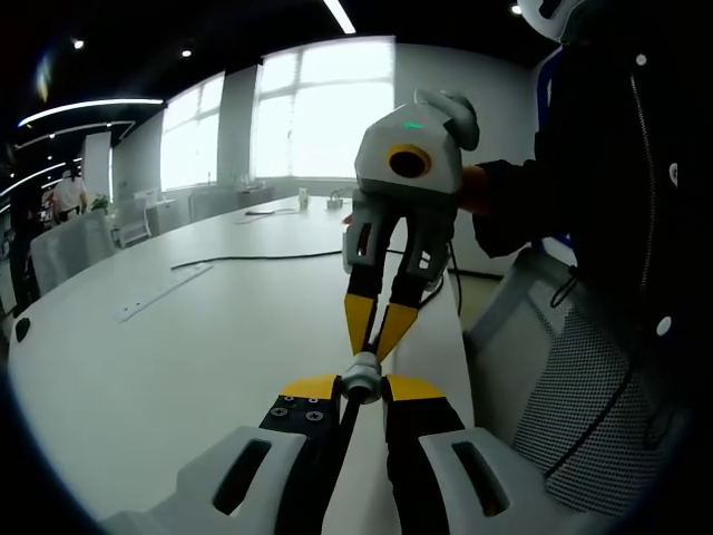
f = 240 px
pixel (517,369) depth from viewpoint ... 8 inches
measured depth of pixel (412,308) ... 6 inches
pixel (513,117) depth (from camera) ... 64 inches
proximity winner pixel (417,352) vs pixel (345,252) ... Pixel (345,252)
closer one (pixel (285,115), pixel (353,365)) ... Pixel (353,365)
